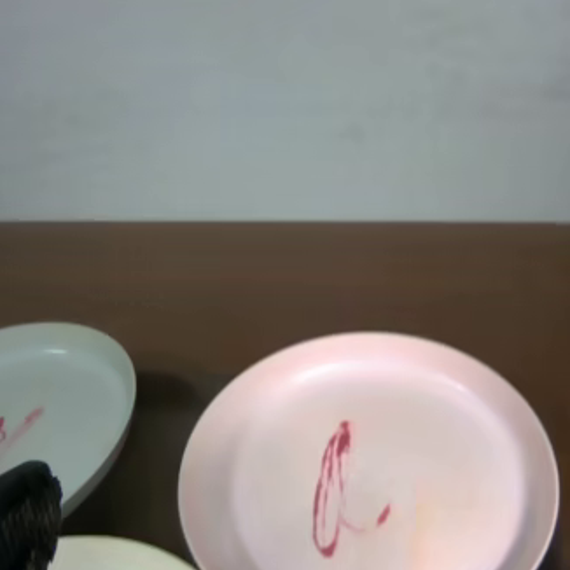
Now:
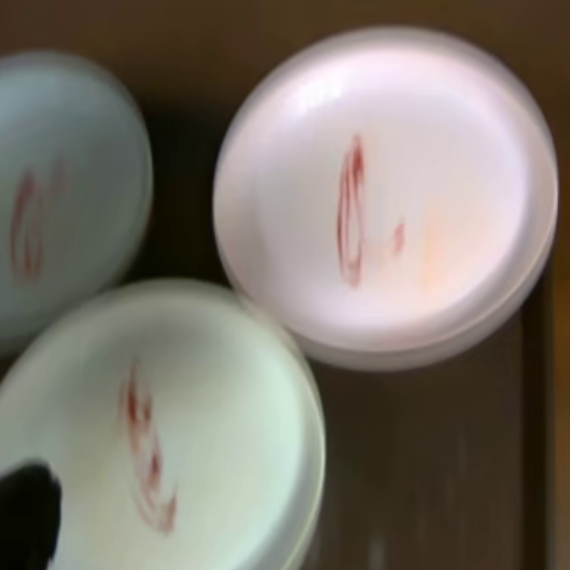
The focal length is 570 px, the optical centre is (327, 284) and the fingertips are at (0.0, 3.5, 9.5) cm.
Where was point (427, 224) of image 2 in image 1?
[417, 508]
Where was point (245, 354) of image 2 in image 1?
out of view
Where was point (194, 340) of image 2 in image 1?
out of view
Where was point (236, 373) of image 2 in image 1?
out of view
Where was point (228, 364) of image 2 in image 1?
out of view
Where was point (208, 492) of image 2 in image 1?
out of view
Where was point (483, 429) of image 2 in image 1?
out of view
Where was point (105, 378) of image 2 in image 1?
out of view
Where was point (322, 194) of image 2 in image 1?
[302, 473]
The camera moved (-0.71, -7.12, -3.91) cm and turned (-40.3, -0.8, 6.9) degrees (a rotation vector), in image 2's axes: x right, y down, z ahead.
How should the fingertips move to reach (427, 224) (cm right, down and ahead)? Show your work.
In image 1: (417, 508)
Lens distortion: small
Corrected for the turn = (417, 508) rotated by (40.3, 0.8, -6.9) degrees = (426, 77)
Disparity in y = 77 - 224 = -147 px
Pixels from centre = 77 - 284 = -207 px
Depth = (focal length × move down - pixels from centre × move ahead) / disparity = (570 × (-7.12) - (-207) × (-3.91)) / (-147) = (-4058.4 - 809.37) / (-147) = -4867.77 / (-147) = 33.1 cm
Right of the camera = (x - centre x) × depth / focal length = (427 - 327) × 33.1 / 570 = 5.8 cm
Down from the camera = (y - centre y) × depth / focal length = (224 - 284) × 33.1 / 570 = -3.5 cm
Offset = (right, down, depth) - fingertips = (5.8, -3.5, 33.1) - (0.0, 3.5, 9.5) = (5.8, -7.0, 23.6) cm
Would the fingertips close on that exact spot? no
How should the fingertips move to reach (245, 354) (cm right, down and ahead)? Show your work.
In image 1: out of view, so can't triangulate
Depth ≈ 31.8 cm
Right of the camera = (x - centre x) × depth / focal length = (245 - 327) × 31.8 / 570 = -4.6 cm
Down from the camera = (y - centre y) × depth / focal length = (354 - 284) × 31.8 / 570 = 3.9 cm
Offset = (right, down, depth) - fingertips = (-4.6, 3.9, 31.8) - (0.0, 3.5, 9.5) = (-4.6, 0.4, 22.3) cm
Would the fingertips close on that exact spot? no
